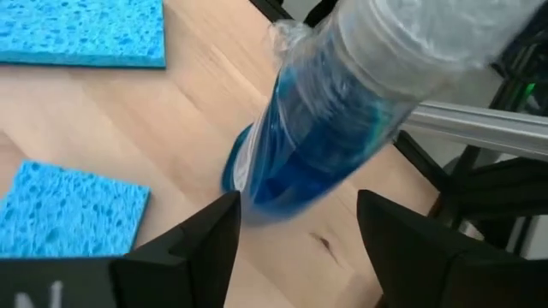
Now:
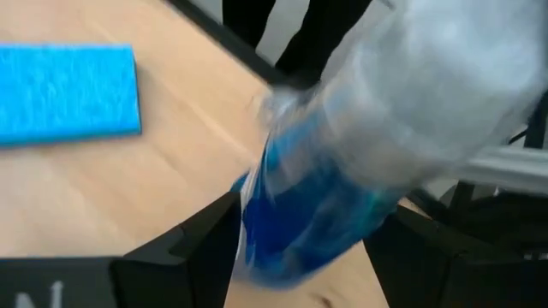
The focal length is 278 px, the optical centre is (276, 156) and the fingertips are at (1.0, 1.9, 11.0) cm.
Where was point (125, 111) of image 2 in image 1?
[152, 47]
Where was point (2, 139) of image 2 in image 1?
[39, 58]
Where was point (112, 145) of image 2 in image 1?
[139, 78]
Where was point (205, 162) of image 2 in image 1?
[222, 103]
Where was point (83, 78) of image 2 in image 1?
[114, 8]
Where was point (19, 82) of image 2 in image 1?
[54, 4]
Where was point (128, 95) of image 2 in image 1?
[155, 31]
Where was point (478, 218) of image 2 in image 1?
[476, 184]
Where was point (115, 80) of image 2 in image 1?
[144, 15]
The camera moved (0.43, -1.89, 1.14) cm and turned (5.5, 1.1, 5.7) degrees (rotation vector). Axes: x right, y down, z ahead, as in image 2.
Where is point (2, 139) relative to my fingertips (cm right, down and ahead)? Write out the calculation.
Same point in image 1: (39, 58)
Lens distortion: small
Corrected for the turn = (39, 58) rotated by (-5.5, -1.1, -5.7) degrees = (28, 109)
Parallax in y = 109 − 139 = -30 px
Pixels from centre = 109 − 156 = -47 px
Depth = (focal length × move down − pixels from centre × move ahead) / parallax = (278 × (-1.89) − (-47) × 1.14) / (-30) = (-525.42 − (-53.58)) / (-30) = -471.84 / (-30) = 15.7 cm
Right of the camera = (x − centre x) × depth / focal length = (2 − 276) × 15.7 / 278 = -15.5 cm
Down from the camera = (y − centre y) × depth / focal length = (139 − 156) × 15.7 / 278 = -1.0 cm
Offset = (right, down, depth) − fingertips = (-15.5, -1.0, 15.7) − (1.0, 1.9, 11.0) = (-16.5, -2.9, 4.7) cm
Between the fingers? no
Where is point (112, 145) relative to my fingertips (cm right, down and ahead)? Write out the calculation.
Same point in image 1: (139, 78)
Lens distortion: small, but the shift is too small to rely on once the turn is undone
Depth ≈ 17.9 cm
Right of the camera = (x − centre x) × depth / focal length = (112 − 276) × 17.9 / 278 = -10.6 cm
Down from the camera = (y − centre y) × depth / focal length = (145 − 156) × 17.9 / 278 = -0.7 cm
Offset = (right, down, depth) − fingertips = (-10.6, -0.7, 17.9) − (1.0, 1.9, 11.0) = (-11.6, -2.6, 6.9) cm
Between the fingers? no
